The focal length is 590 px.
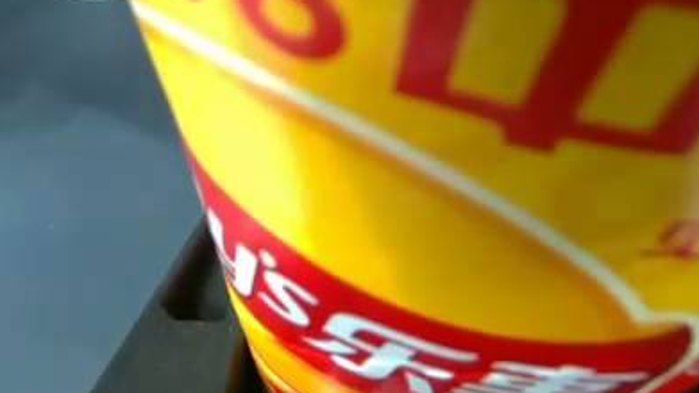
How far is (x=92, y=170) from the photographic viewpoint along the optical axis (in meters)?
0.284

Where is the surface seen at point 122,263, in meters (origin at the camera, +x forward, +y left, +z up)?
(0.257, 0.094, -0.028)

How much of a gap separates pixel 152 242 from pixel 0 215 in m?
0.069

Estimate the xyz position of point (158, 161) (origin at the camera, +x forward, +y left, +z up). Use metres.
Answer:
(0.288, 0.090, 0.017)

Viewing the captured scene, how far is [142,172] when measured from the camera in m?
0.284

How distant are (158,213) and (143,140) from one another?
0.046 m

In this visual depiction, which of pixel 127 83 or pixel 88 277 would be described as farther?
pixel 127 83

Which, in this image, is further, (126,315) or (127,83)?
(127,83)

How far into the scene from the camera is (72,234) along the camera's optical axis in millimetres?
264

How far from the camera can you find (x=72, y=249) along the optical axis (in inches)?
10.24

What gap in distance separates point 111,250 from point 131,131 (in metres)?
0.068

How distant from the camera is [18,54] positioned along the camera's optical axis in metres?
0.328

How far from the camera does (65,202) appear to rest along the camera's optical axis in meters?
0.274

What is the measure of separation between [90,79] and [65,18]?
2.20 inches

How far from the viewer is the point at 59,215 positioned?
0.885ft

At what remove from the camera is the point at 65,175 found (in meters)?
0.282
